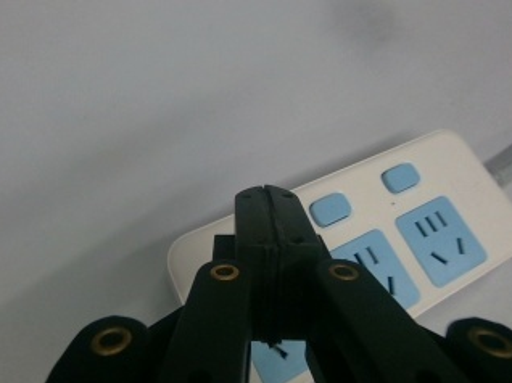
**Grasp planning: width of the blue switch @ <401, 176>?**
0.012 metres

